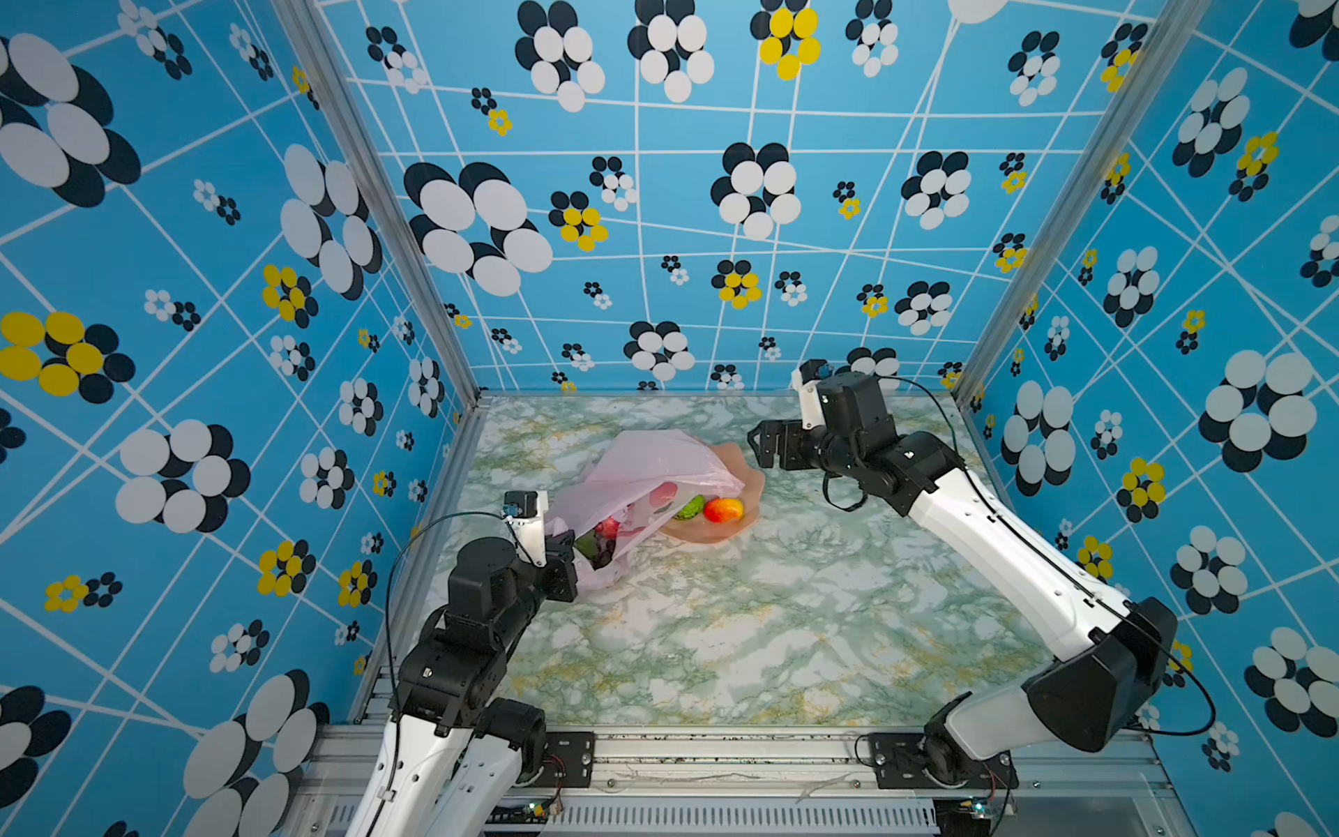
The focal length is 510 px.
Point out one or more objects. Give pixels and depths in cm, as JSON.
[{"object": "green custard apple", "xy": [694, 506], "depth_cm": 96.4}]
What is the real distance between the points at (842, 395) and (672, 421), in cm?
63.1
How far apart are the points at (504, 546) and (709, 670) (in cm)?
46.3
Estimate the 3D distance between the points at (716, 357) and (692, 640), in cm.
62.8
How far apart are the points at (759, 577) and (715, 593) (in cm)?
8.7
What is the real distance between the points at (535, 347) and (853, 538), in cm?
79.7
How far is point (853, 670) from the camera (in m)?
0.84
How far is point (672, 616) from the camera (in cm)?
89.5
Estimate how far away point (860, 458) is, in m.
0.57
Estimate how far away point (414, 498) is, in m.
1.04
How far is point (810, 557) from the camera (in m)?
0.96
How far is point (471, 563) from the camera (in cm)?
51.1
